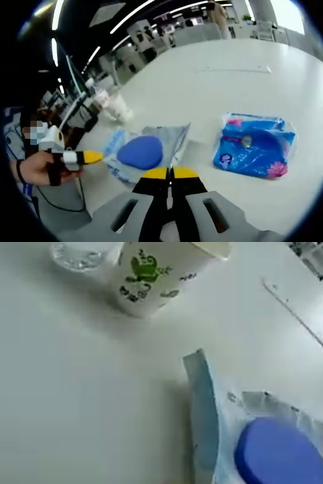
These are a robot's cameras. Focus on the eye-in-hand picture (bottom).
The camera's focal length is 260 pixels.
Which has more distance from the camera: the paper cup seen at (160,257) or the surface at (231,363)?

surface at (231,363)

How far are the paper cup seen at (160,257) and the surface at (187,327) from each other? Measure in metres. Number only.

0.088

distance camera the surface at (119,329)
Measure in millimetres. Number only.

188

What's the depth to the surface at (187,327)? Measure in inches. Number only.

9.1

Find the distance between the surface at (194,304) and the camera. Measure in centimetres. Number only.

25.8

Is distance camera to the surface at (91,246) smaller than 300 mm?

yes

